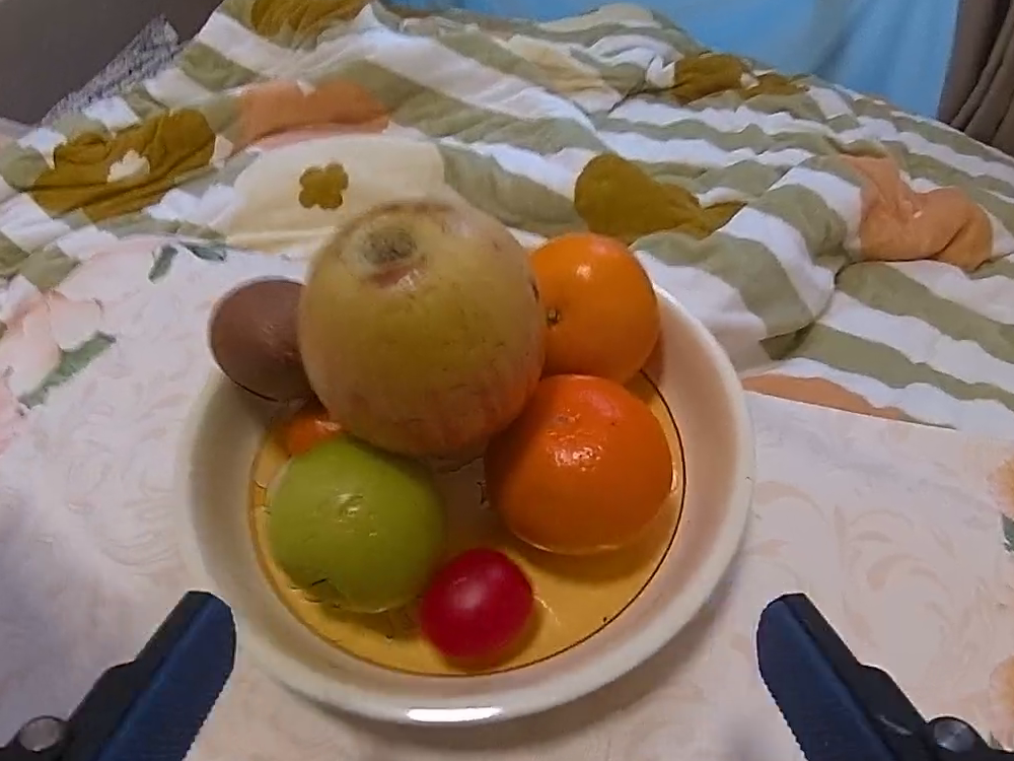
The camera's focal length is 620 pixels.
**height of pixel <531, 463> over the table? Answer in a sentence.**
Its height is 4.6 centimetres.

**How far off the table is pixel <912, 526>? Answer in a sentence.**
Its height is 0.0 centimetres.

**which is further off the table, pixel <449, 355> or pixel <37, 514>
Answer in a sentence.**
It's pixel <449, 355>.

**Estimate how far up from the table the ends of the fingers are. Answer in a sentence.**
The drop is 7.1 centimetres.

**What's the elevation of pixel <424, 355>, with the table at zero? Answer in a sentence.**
Its height is 9.1 centimetres.

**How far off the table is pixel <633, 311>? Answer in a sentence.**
Its height is 4.7 centimetres.

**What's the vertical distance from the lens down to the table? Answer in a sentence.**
The camera is at 19.5 centimetres.

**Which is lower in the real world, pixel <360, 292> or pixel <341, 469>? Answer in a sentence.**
It's pixel <341, 469>.

